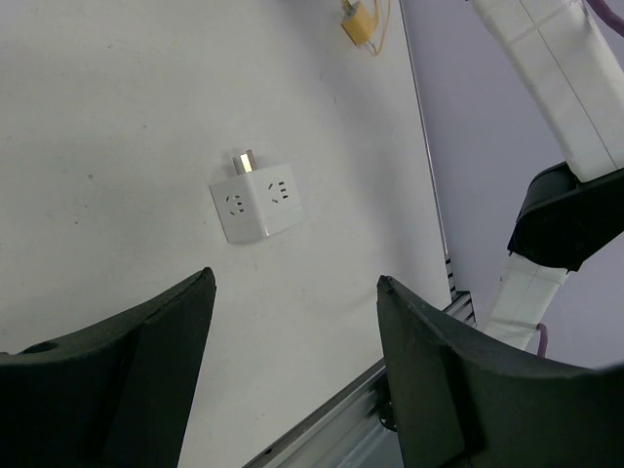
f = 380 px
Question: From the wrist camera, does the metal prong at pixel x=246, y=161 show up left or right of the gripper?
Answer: left

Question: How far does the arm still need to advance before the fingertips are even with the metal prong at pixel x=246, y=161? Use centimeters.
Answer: 19.9

